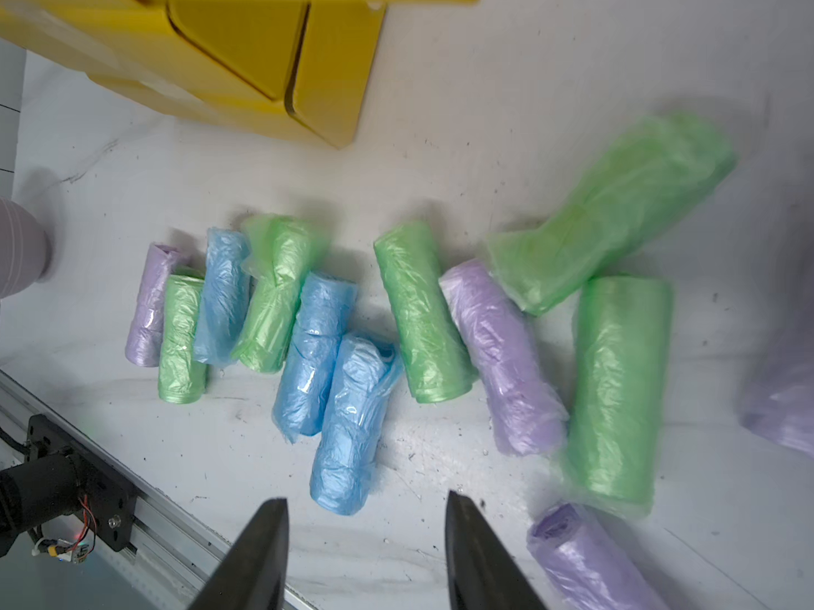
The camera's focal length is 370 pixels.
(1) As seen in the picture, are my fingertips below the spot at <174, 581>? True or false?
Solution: False
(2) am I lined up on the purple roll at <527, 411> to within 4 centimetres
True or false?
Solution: False
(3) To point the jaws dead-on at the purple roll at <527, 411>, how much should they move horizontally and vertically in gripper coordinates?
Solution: Right by 8.5 centimetres, then down by 4.7 centimetres
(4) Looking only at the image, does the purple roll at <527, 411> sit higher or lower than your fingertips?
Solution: Higher
